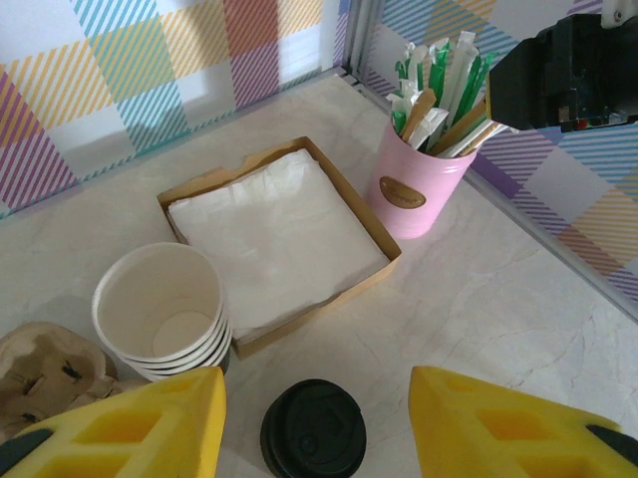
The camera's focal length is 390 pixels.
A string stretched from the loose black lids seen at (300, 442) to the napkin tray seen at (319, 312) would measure 6 in.
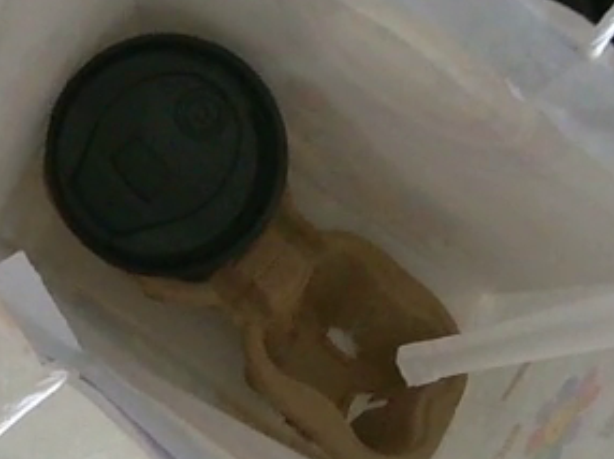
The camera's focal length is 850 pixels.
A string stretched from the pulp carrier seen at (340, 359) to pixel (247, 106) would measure 7 in.
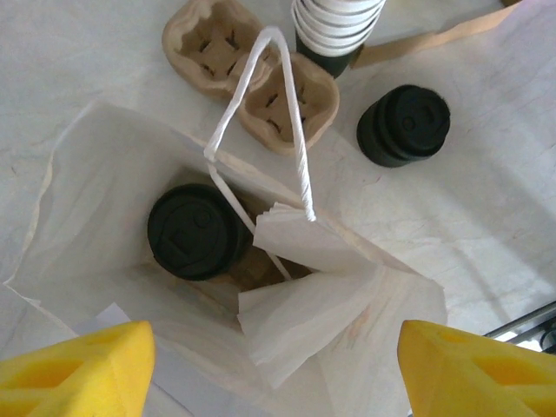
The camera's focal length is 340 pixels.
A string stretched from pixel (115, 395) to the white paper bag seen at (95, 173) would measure 7 in.
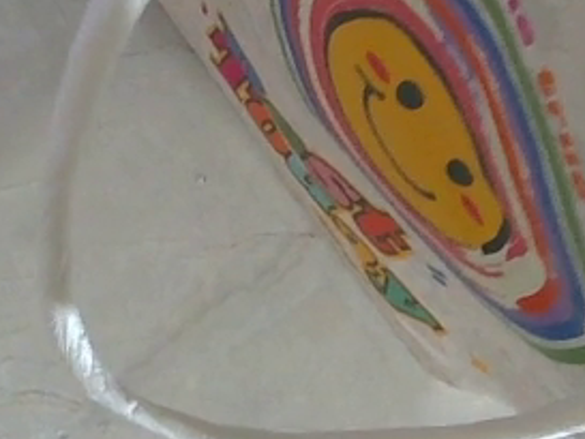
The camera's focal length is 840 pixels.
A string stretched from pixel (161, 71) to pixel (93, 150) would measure 2 in.
